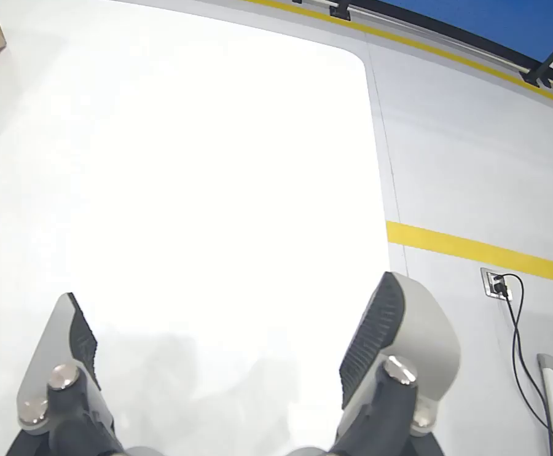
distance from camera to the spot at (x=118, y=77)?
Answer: Around 31.1cm.
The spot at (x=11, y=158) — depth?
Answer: Around 23.0cm.
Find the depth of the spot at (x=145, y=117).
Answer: Around 28.9cm.
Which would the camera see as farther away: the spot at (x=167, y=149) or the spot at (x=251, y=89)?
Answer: The spot at (x=251, y=89).
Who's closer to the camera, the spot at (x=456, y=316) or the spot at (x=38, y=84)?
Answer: The spot at (x=38, y=84).
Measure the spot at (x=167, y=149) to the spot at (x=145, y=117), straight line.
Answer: Around 4.8cm.
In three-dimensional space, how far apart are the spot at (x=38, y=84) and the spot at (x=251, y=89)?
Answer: Around 22.1cm.
